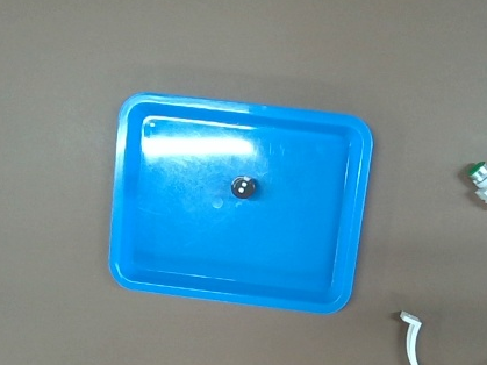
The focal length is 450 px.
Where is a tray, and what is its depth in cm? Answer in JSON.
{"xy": [141, 262], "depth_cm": 63.8}
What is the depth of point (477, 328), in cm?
63.6
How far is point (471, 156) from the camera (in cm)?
60.1
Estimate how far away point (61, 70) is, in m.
0.603
